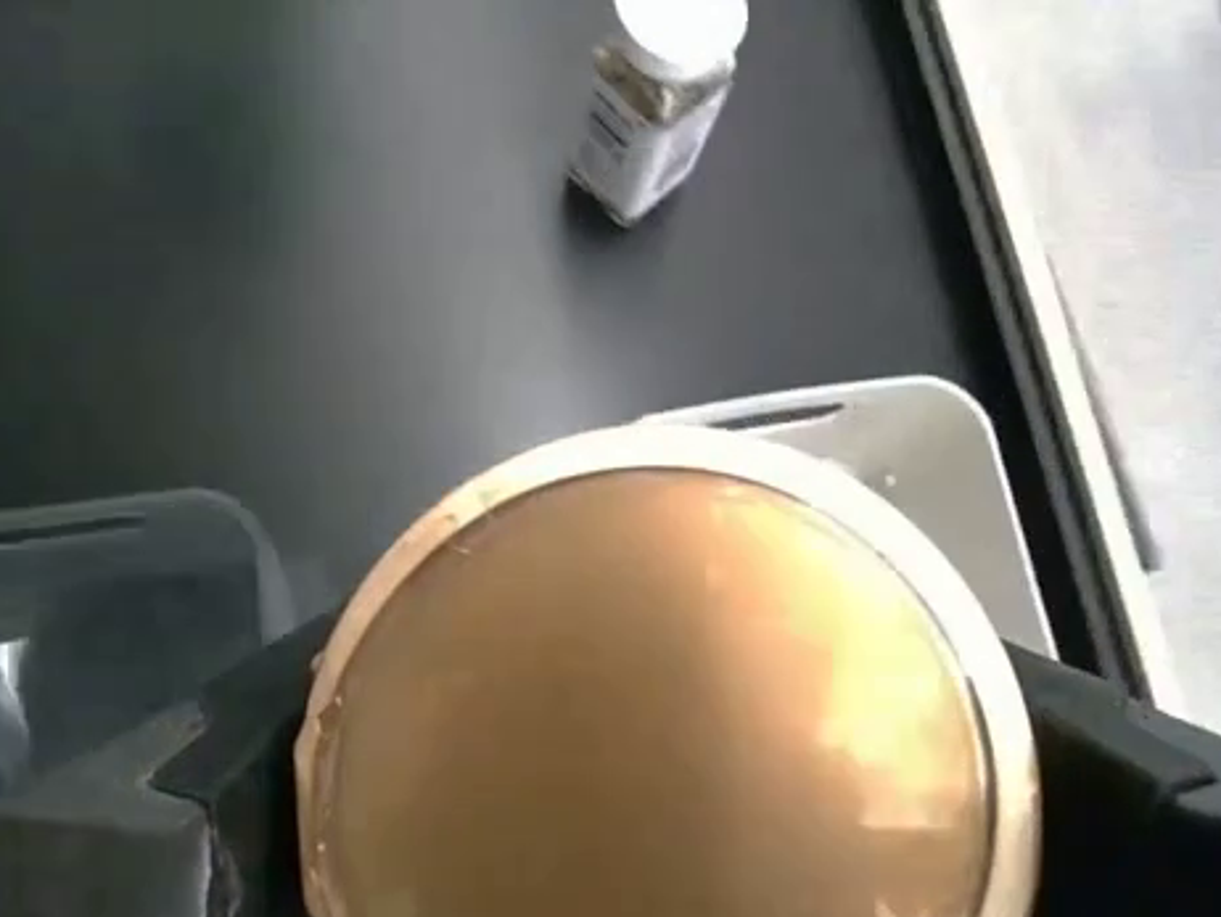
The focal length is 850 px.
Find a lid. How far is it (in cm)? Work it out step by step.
Pixel: (662, 743)
Edge pixels: (315, 688), (1016, 688)
Apparent size = 1016 − 315 = 701 px
True size ≈ 5.6 cm
Depth = focal length × true size ÷ apparent size = 850 × 5.6 ÷ 701 = 6.8 cm
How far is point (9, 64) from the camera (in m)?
0.374
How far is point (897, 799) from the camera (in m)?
0.063
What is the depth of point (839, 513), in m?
0.068
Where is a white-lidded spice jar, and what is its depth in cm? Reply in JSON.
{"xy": [669, 51], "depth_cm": 28.4}
